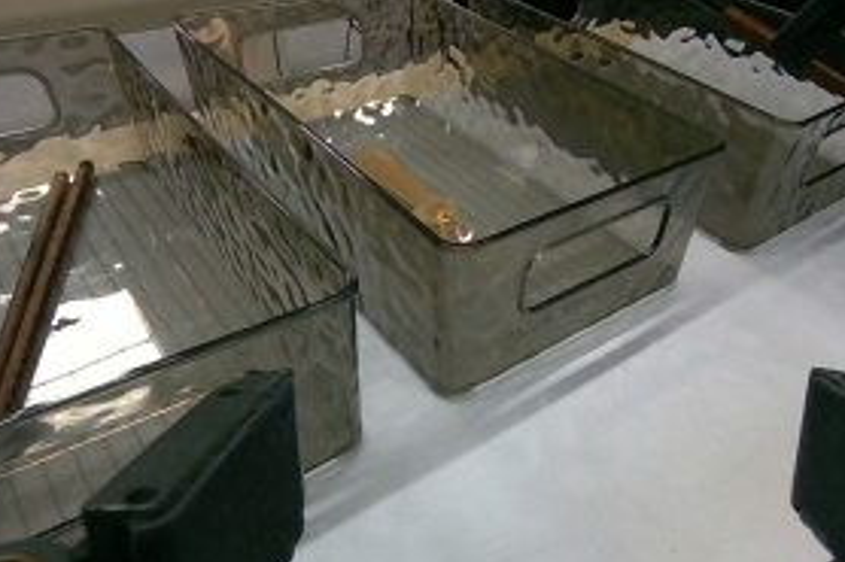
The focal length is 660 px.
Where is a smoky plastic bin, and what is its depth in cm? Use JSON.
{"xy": [393, 110], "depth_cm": 45.8}
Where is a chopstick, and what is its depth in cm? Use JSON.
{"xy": [31, 308], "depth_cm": 28.2}
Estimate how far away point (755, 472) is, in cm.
25.7
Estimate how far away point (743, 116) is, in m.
0.327
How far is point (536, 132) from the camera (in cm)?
38.5
